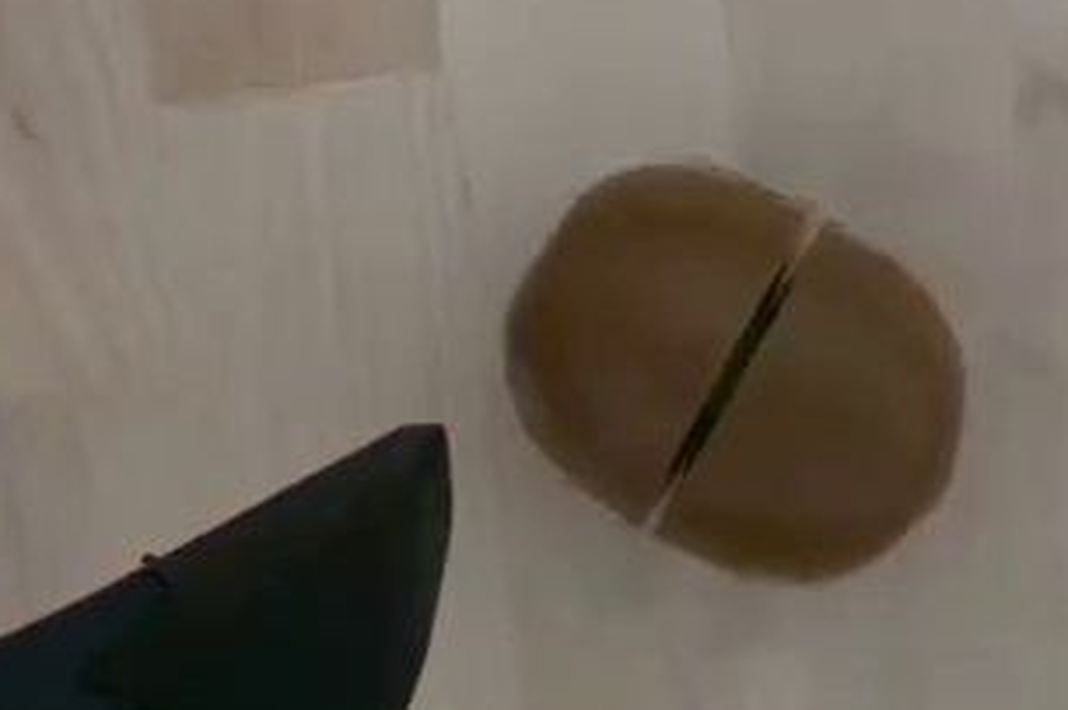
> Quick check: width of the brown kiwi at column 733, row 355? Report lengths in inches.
2.6 in
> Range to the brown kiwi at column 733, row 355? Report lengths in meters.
0.150 m
